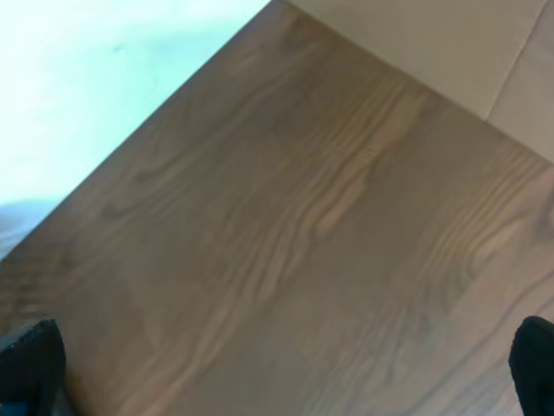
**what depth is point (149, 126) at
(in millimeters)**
660 millimeters

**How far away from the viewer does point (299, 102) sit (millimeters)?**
615 millimeters

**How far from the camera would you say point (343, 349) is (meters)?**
0.486 meters

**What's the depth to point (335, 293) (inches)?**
20.1 inches

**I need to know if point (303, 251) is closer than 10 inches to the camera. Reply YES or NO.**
NO

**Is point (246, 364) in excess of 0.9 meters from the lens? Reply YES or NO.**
NO

